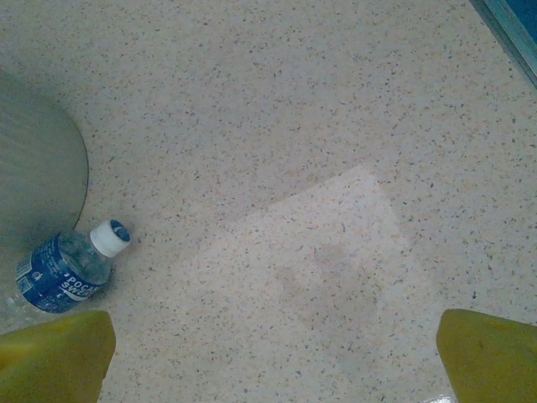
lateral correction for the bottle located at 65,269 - left
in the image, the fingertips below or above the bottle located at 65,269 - below
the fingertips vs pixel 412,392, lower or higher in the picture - higher
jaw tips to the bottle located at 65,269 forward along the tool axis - 152 millimeters
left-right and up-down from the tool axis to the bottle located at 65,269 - left 173 millimeters, down 97 millimeters
